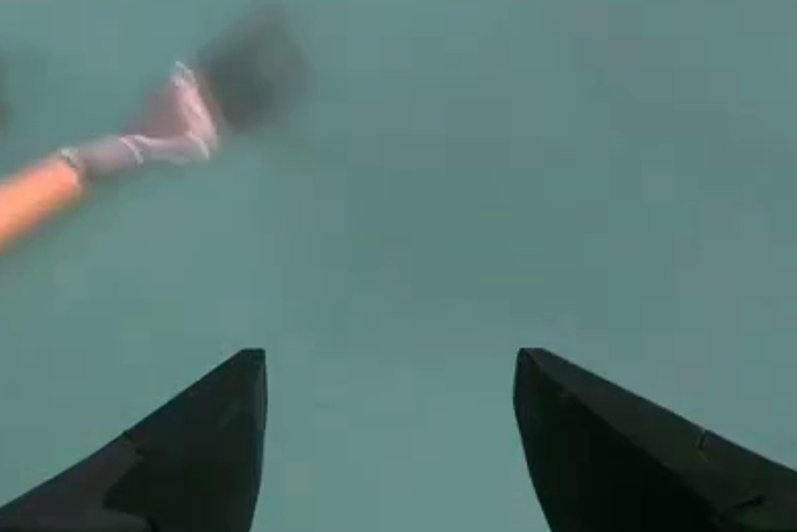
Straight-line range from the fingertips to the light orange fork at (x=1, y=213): 20cm.
